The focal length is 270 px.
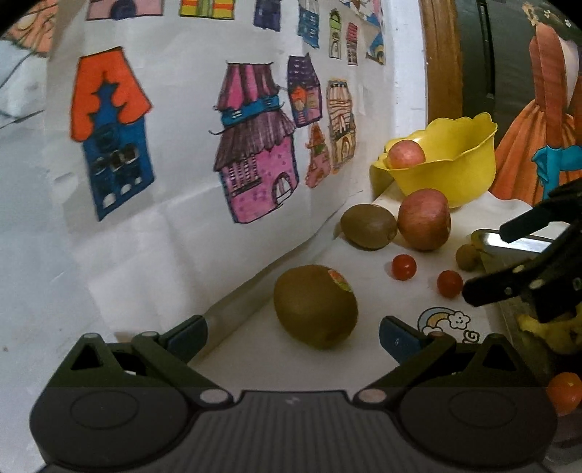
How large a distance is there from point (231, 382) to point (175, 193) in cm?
12.3

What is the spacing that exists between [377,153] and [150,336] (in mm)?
434

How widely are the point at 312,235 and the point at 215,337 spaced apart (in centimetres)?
14.3

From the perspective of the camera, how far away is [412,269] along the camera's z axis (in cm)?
23.7

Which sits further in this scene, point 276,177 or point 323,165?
point 323,165

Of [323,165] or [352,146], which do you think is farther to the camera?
[352,146]

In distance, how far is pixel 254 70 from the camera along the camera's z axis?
0.497ft

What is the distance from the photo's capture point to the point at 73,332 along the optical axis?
98 millimetres

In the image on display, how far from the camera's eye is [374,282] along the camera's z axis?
245 mm

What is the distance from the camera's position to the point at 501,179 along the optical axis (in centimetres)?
62.1

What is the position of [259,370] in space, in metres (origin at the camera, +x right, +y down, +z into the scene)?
(-0.022, 0.080, 0.169)

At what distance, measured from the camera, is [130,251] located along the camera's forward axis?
12.0 centimetres

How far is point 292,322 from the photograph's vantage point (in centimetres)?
16.7

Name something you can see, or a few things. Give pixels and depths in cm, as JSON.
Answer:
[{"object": "yellow scalloped plastic bowl", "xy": [458, 171], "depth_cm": 29.0}, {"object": "small green-brown round fruit", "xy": [466, 257], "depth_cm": 24.1}, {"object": "large red apple", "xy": [424, 219], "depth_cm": 25.6}, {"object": "sticker", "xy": [339, 279], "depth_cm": 17.8}, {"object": "white tabletop", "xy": [364, 291], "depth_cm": 23.5}]

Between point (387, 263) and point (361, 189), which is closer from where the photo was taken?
point (387, 263)

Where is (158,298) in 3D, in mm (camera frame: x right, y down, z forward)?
(-75, 26, 136)

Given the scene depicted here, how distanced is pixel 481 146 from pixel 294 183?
0.256m

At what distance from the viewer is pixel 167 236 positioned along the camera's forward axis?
137 mm
